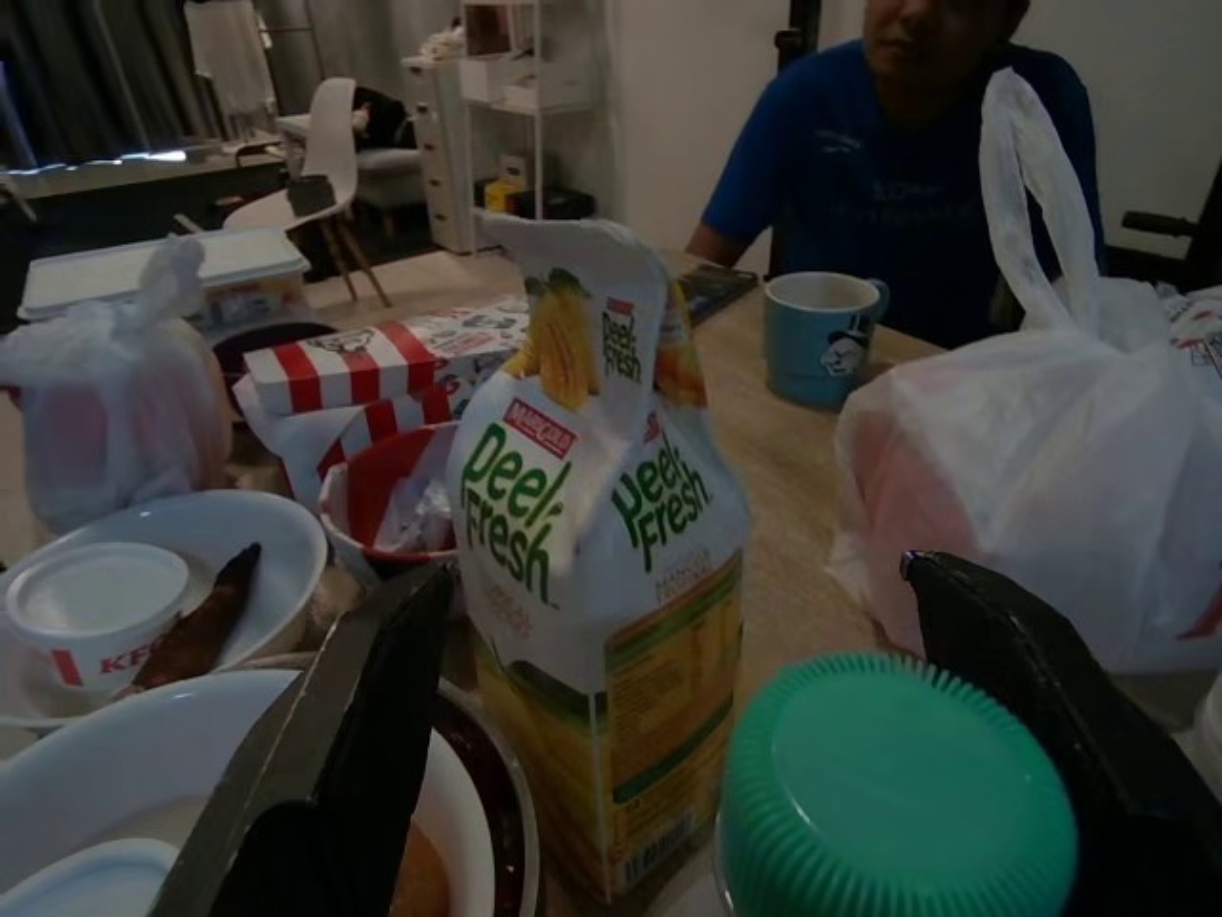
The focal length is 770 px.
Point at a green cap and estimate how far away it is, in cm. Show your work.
Position in the image: (888, 793)
Opposite edges: (724, 786), (1062, 786)
Apparent span = 1062 − 724 = 338 px
Actual span ≈ 3.0 cm
Depth = focal length × actual span ÷ apparent span = 770 × 3.0 ÷ 338 = 6.8 cm
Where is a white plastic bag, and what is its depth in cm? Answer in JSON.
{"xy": [125, 415], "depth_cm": 34.0}
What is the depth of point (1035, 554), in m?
0.284
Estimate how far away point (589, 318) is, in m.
0.190
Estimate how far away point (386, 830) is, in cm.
7.8
